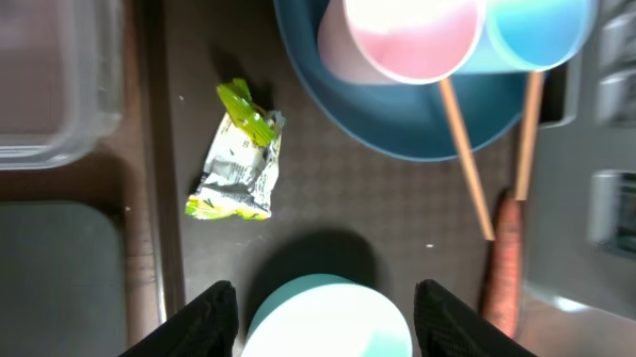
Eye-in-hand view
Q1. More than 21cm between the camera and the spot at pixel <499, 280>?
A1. yes

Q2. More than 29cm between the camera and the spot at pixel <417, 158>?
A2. no

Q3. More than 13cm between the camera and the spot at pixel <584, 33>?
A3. yes

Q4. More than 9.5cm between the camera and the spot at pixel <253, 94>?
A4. yes

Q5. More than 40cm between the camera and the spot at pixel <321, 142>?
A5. no

